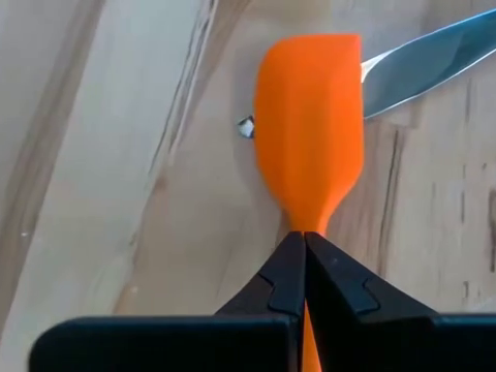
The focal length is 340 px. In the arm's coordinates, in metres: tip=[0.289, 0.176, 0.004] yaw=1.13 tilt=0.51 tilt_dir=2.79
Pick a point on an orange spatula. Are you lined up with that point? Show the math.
Orange spatula: pixel (310, 115)
Going straight down, the gripper lands at: (305, 241)
Offset right in the image ≈ 0.002 m
Offset up in the image ≈ 0.043 m
Image right, in the arm's axes = (cos(yaw), sin(yaw)) = (cos(1.13), sin(1.13)) = (0.427, 0.904)
Image up, in the arm's axes = (-sin(yaw), cos(yaw)) = (-0.904, 0.427)
Move = offset right × image right + offset up × image up = 0.002 × (0.427, 0.904) + 0.043 × (-0.904, 0.427) = (-0.038, 0.020) m
Target = tip + move = (0.289, 0.176) + (-0.038, 0.020) = (0.251, 0.196) m
Distance to move = √((-0.038)² + 0.020²) = 0.043 m
Lined up (within 0.02 m)? 0.043 ≥ 0.02, so no
